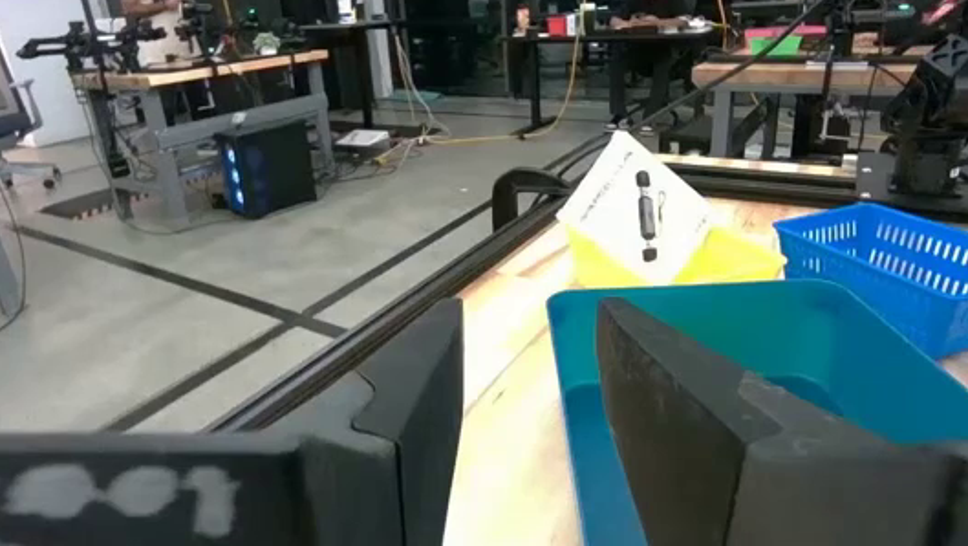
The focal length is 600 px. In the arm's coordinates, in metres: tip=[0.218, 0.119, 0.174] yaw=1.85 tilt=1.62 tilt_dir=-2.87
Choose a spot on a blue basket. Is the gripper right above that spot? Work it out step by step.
Blue basket: pixel (956, 306)
Where the gripper would land: below the picture
Error right in the picture: about 0.280 m
Error up in the picture: about 0.237 m
Picture right, in the arm's axes = (cos(yaw), sin(yaw)) = (cos(1.85), sin(1.85)) = (-0.276, 0.961)
Picture up, in the arm's axes = (-sin(yaw), cos(yaw)) = (-0.961, -0.276)
Move = error right * picture right + error up * picture up = 0.280 * (-0.276, 0.961) + 0.237 * (-0.961, -0.276) = (-0.305, 0.204) m
Goal = tip + move = (0.218, 0.119) + (-0.305, 0.204) = (-0.087, 0.323) m
Distance to move = sqrt((-0.305)^2 + 0.204^2) = 0.367 m
Lined up (within 0.02 m)? 0.367 >= 0.02, so no
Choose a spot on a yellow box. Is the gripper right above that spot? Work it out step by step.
Yellow box: pixel (731, 261)
Where the gripper would land: below the picture
Error right in the picture: about 0.186 m
Error up in the picture: about 0.355 m
Picture right, in the arm's axes = (cos(yaw), sin(yaw)) = (cos(1.85), sin(1.85)) = (-0.276, 0.961)
Picture up, in the arm's axes = (-sin(yaw), cos(yaw)) = (-0.961, -0.276)
Move = error right * picture right + error up * picture up = 0.186 * (-0.276, 0.961) + 0.355 * (-0.961, -0.276) = (-0.392, 0.081) m
Goal = tip + move = (0.218, 0.119) + (-0.392, 0.081) = (-0.174, 0.200) m
Distance to move = sqrt((-0.392)^2 + 0.081^2) = 0.400 m
Lined up (within 0.02 m)? 0.400 >= 0.02, so no
